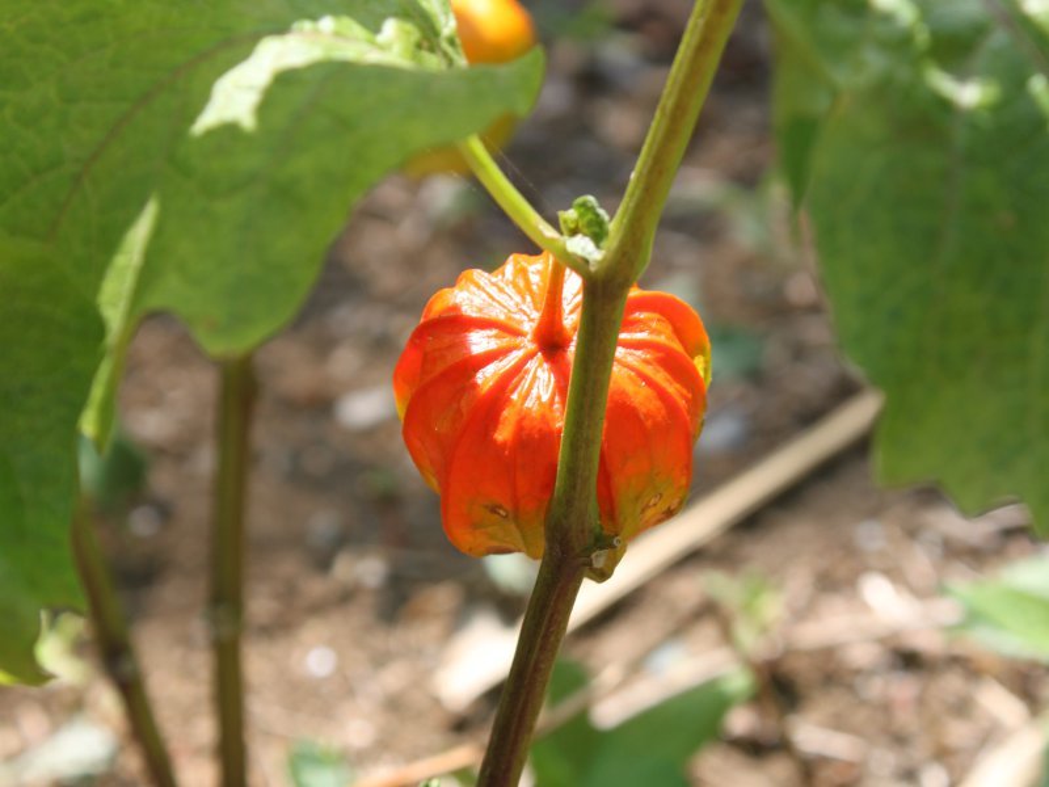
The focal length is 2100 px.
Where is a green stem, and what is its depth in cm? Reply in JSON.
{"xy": [517, 205], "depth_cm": 27.9}
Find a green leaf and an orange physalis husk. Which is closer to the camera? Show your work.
Green leaf: at (298, 182), depth ≈ 26.0 cm
Orange physalis husk: at (525, 396), depth ≈ 29.7 cm
Compare the depths: 26.0 < 29.7
Closer to the camera: green leaf
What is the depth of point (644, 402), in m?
0.295
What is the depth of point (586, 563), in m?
0.289
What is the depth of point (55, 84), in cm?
28.6
